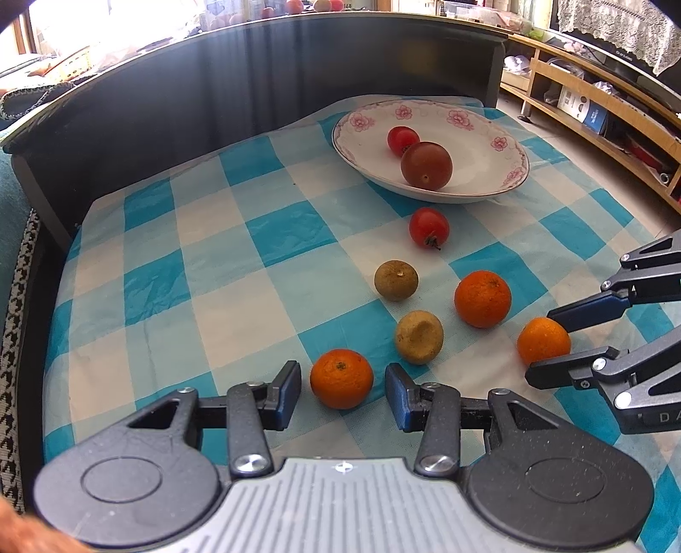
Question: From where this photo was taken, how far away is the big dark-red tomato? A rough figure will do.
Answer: 23 centimeters

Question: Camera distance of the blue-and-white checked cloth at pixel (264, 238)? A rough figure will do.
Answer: 24 centimeters

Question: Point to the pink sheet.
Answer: not in view

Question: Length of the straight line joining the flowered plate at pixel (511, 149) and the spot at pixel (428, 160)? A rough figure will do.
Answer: 11 centimeters

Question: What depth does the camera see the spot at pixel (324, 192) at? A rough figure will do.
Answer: 27 centimeters

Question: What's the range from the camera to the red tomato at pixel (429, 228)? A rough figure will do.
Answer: 21 centimeters

